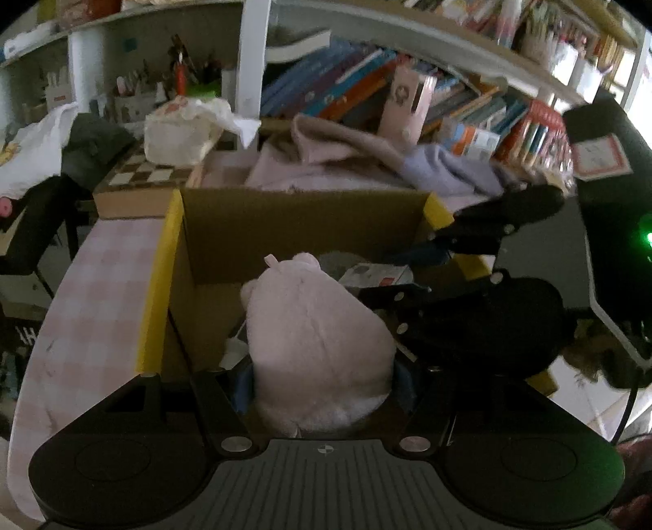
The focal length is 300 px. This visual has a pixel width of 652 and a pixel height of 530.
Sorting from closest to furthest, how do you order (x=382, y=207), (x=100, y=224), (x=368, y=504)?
1. (x=368, y=504)
2. (x=382, y=207)
3. (x=100, y=224)

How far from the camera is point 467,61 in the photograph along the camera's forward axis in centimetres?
59.3

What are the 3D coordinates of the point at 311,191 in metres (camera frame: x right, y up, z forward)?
(-0.013, 0.076, 0.251)

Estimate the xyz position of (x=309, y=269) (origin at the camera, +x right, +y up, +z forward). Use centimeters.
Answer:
(-0.9, 0.6, 14.9)

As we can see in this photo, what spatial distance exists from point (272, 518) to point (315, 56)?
2.136 feet

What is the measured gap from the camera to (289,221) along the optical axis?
266 mm

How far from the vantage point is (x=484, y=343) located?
112 millimetres

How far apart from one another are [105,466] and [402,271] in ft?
0.669

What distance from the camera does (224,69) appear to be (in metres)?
0.464

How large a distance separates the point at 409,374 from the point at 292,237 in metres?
0.199

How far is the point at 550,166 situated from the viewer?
2.020 ft

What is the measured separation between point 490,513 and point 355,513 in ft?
0.080

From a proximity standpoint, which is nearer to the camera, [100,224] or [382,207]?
[382,207]

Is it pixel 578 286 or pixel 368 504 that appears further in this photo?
pixel 578 286

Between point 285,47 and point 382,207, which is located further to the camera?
point 285,47

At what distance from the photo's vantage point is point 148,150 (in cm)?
33.8

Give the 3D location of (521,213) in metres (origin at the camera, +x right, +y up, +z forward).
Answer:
(0.115, 0.040, 0.150)

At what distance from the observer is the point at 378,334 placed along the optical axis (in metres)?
0.127

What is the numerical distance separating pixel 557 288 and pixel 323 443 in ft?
0.364

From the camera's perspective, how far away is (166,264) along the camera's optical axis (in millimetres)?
175

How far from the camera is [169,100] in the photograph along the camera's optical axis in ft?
1.756

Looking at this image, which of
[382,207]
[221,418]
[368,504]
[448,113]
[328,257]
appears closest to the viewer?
[368,504]

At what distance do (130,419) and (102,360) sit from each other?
0.233 m
